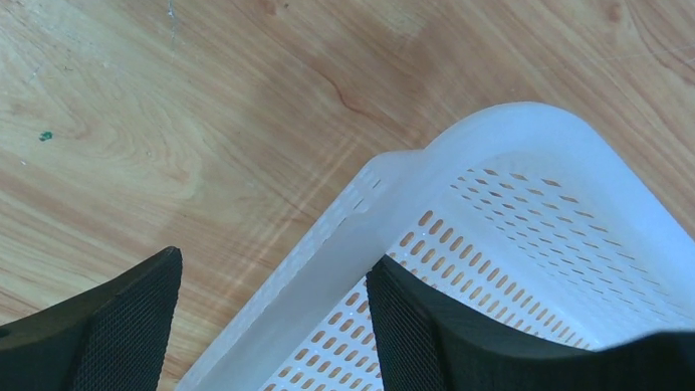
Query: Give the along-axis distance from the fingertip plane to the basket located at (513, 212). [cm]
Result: 4.5 cm.
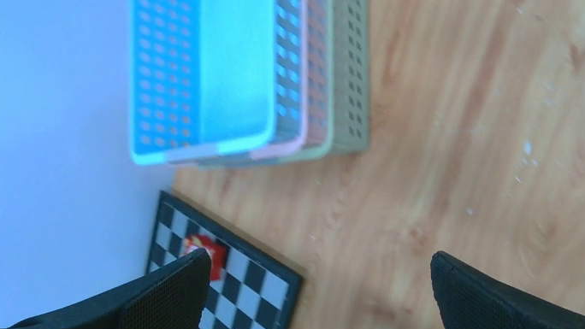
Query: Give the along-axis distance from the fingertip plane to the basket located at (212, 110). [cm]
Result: 28.8 cm.
